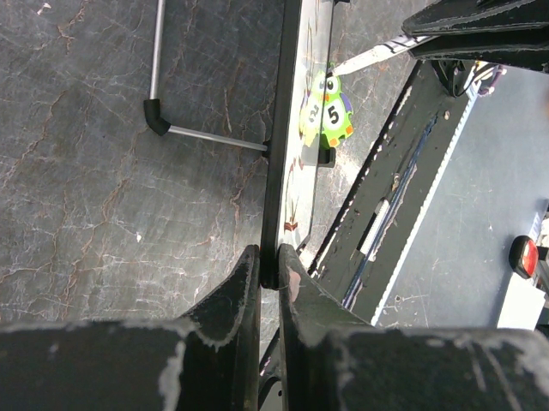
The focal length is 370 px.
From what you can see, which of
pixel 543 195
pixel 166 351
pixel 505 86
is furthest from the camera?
pixel 543 195

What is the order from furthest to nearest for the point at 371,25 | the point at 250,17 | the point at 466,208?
the point at 466,208 → the point at 371,25 → the point at 250,17

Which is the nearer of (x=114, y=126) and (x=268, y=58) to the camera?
(x=114, y=126)

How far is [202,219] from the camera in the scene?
28.9cm

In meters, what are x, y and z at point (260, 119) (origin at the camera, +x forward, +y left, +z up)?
(0.314, 0.012, 0.073)

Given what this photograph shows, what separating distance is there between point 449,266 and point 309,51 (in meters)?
0.465

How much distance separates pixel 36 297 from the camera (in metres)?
0.225

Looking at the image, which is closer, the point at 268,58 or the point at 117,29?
the point at 117,29

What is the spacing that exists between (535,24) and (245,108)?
0.643ft

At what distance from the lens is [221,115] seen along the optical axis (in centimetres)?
29.2

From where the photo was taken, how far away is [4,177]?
0.211 m

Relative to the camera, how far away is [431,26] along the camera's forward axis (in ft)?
0.691

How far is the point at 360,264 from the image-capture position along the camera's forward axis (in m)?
0.410

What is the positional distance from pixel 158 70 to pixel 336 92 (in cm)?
16.2

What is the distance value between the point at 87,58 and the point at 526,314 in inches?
30.49

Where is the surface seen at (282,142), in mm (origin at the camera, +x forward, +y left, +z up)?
(124, -3, 21)

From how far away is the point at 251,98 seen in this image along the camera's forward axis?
30.7 centimetres

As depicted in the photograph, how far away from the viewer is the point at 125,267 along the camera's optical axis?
0.256m

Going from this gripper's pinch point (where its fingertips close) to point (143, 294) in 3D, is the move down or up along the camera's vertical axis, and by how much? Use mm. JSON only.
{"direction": "down", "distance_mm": 45}

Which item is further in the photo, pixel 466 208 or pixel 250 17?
pixel 466 208

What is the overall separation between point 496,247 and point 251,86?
1.747 ft

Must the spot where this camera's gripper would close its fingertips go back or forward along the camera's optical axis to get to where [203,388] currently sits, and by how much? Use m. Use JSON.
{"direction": "back", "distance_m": 0.105}

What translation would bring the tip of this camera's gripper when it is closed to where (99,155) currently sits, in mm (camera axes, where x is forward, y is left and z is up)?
(91, 112, 52)

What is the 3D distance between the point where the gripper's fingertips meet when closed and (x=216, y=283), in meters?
0.165

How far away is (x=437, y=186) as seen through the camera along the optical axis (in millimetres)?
491

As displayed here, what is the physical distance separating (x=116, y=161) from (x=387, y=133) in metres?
0.296

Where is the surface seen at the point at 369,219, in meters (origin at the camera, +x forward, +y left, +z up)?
(0.413, -0.106, -0.016)
